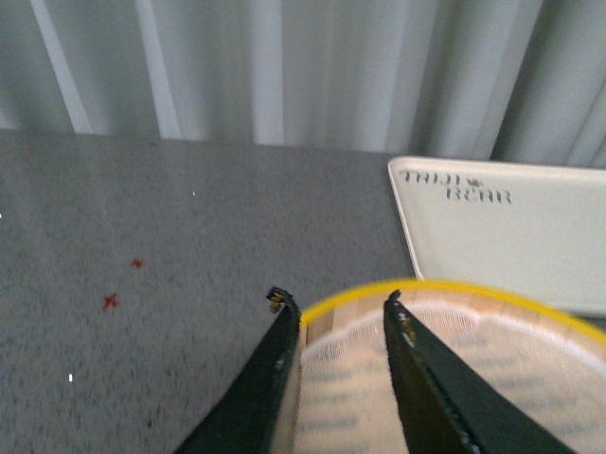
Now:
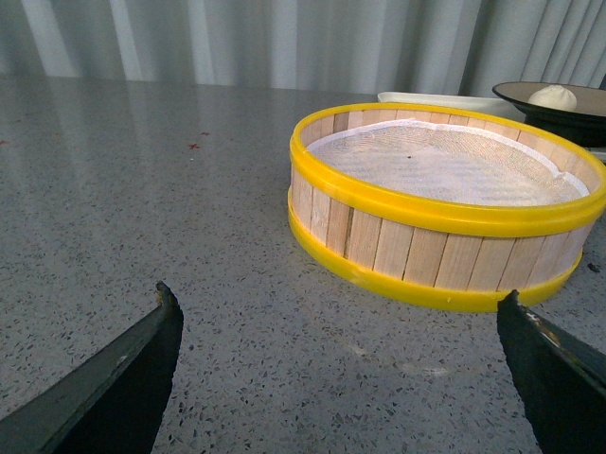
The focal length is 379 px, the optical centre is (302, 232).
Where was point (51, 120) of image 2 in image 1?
out of view
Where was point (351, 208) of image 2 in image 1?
out of view
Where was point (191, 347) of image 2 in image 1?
out of view
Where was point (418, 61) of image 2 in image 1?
[441, 111]
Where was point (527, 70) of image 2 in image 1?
[586, 129]
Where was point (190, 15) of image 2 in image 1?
[145, 56]
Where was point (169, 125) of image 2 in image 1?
[90, 242]
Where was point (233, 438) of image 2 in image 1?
out of view
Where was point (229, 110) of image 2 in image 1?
[187, 196]
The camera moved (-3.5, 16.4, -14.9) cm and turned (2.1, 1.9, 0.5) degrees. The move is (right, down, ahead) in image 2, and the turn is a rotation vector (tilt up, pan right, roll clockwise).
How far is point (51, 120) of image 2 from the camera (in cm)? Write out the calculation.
Same point in image 1: out of view, so can't triangulate
Depth by eye ≈ 48.9 cm
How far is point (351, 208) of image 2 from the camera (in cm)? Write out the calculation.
Same point in image 1: out of view, so can't triangulate
Depth by eye ≈ 21.1 cm
